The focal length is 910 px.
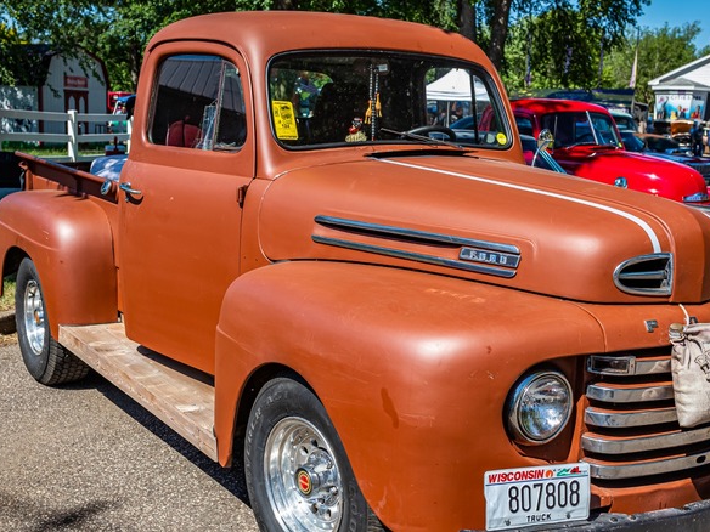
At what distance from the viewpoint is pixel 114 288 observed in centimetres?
511

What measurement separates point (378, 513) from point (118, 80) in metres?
74.9

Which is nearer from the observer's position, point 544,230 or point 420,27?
point 544,230

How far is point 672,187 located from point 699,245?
8256 mm

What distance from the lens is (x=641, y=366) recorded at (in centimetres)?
281

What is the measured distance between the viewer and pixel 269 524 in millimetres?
3304

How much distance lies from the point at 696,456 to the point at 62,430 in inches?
133

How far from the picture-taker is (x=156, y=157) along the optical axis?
14.8ft

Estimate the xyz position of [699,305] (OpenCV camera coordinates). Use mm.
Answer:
(1182, 136, 3070)

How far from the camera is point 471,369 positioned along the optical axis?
2577 mm

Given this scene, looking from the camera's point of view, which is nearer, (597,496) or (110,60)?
(597,496)

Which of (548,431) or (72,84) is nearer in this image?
(548,431)

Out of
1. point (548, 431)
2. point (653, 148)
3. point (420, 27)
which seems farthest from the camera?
point (653, 148)

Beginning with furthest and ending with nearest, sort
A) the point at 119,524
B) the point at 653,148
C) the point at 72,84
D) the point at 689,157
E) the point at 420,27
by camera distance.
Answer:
1. the point at 72,84
2. the point at 653,148
3. the point at 689,157
4. the point at 420,27
5. the point at 119,524

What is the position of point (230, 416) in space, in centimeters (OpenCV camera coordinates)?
(-46, 56, 341)

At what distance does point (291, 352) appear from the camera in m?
3.03

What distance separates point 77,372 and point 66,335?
27.5 inches

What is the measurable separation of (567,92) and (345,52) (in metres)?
28.8

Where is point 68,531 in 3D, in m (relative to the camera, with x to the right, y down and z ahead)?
(-1.17, 1.09, 3.78)

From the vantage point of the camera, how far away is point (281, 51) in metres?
4.10

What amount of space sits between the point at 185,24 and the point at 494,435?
286 centimetres

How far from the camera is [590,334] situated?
2750mm

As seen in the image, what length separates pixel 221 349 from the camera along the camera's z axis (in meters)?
3.45
